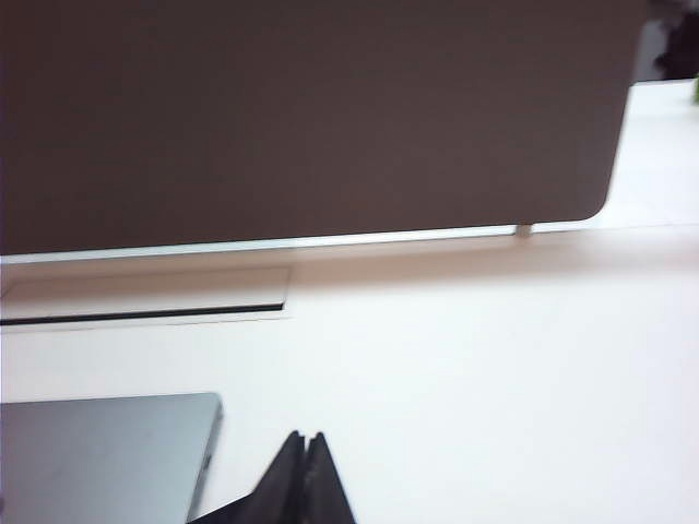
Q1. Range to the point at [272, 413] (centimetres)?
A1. 45.3 cm from the camera.

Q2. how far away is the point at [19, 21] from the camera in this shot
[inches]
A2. Somewhere near 19.9 in.

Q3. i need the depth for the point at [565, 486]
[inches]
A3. I'd estimate 14.8 in.

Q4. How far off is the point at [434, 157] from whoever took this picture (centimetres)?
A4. I'd estimate 60.4 cm.

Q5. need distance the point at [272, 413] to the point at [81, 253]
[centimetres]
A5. The distance is about 44.8 cm.

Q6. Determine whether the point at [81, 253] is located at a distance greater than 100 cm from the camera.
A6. No

